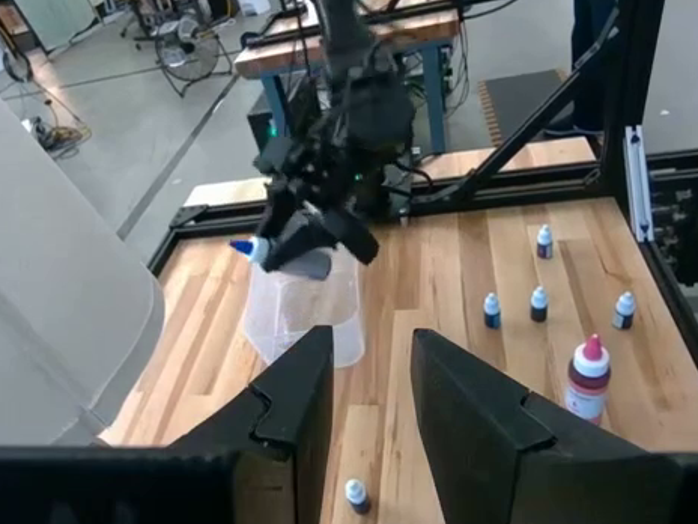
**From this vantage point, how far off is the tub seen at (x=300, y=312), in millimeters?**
approximately 688 mm

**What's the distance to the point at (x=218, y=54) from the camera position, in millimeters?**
approximately 4820 mm

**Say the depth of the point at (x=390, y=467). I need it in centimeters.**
approximately 49.6 cm

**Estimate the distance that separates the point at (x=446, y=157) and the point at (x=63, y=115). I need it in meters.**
approximately 4.579 m

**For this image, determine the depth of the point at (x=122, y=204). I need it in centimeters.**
approximately 298.7 cm

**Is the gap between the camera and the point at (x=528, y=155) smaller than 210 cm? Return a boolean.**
true

